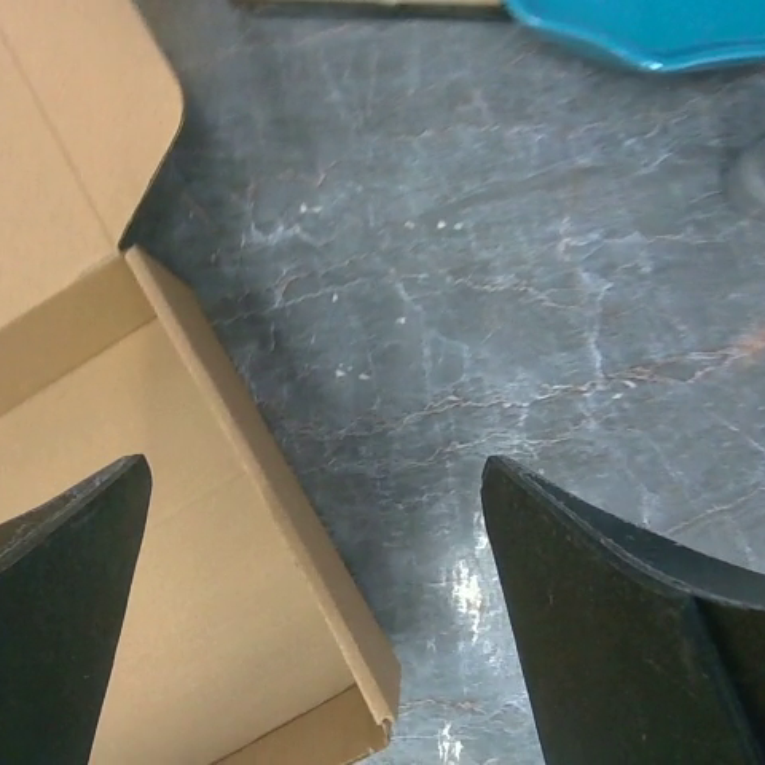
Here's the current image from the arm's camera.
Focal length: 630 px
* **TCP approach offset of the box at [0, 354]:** 8 centimeters
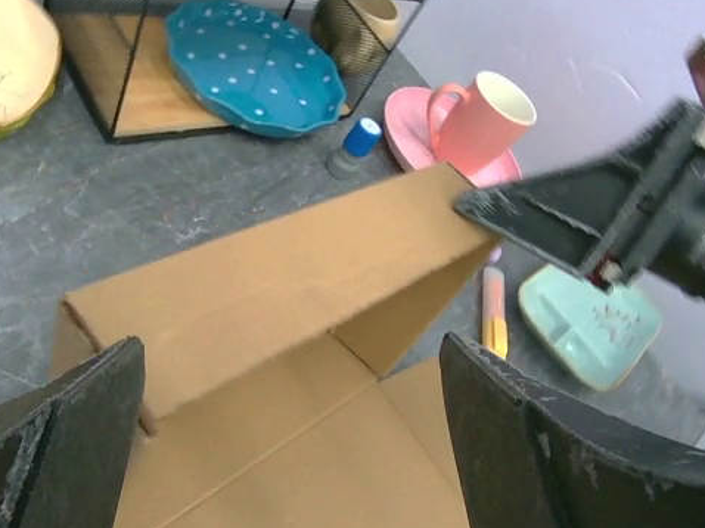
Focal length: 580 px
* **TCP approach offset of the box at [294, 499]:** 5 centimeters
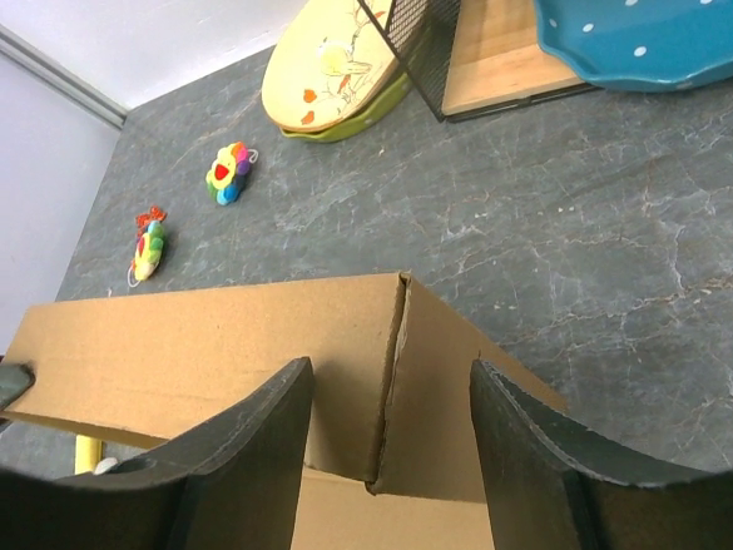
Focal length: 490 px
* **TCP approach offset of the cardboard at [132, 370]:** 3 centimeters
